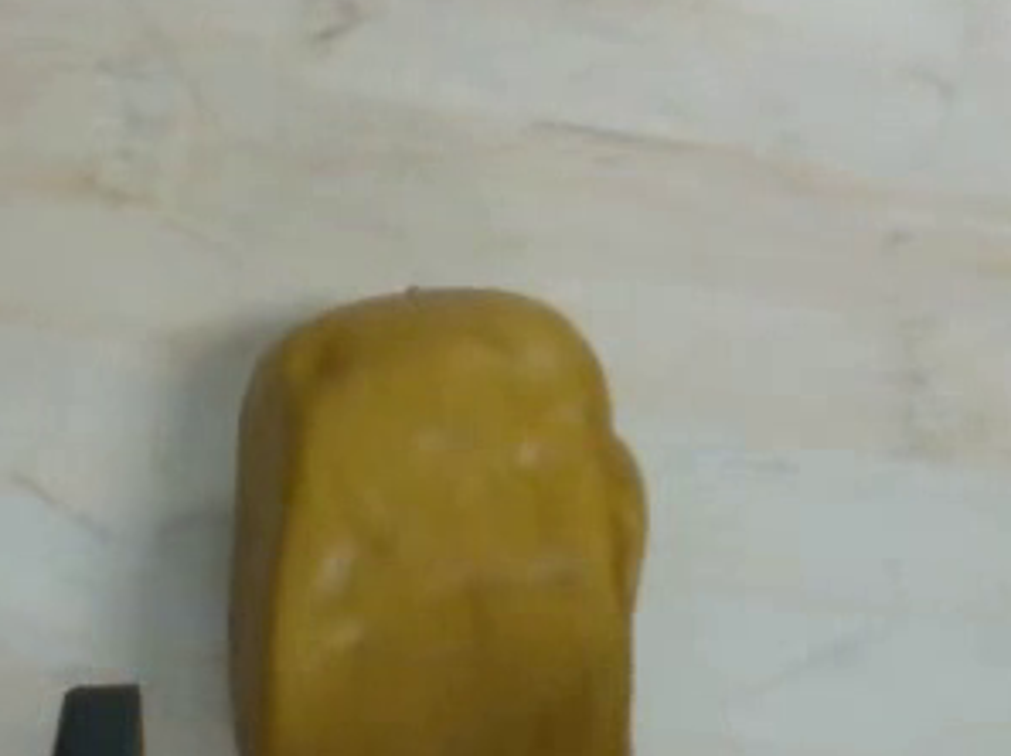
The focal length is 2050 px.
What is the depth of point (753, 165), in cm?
33.9
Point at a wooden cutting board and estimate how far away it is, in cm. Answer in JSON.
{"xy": [856, 42], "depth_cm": 34.8}
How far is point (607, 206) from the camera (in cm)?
33.3
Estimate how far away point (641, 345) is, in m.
0.328
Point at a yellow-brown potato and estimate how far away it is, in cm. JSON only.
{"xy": [440, 529], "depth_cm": 26.4}
